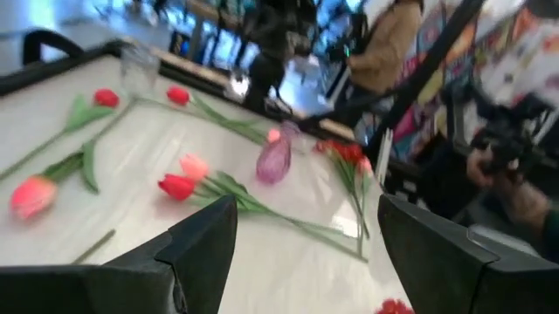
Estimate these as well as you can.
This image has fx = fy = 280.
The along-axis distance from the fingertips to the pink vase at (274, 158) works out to 14.5 inches.
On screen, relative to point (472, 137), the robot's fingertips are lower.
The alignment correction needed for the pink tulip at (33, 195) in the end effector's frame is 10.1 inches to the left and 2.9 inches down.
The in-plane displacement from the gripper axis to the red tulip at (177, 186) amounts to 5.8 inches to the left and 4.1 inches down.
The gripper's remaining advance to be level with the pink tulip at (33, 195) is 6.0 inches.
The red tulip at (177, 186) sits 11.8 inches from the gripper's fingertips.
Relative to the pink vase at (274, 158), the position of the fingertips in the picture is lower.
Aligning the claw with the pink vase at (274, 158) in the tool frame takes 1.0 inches to the left and 4.4 inches down.
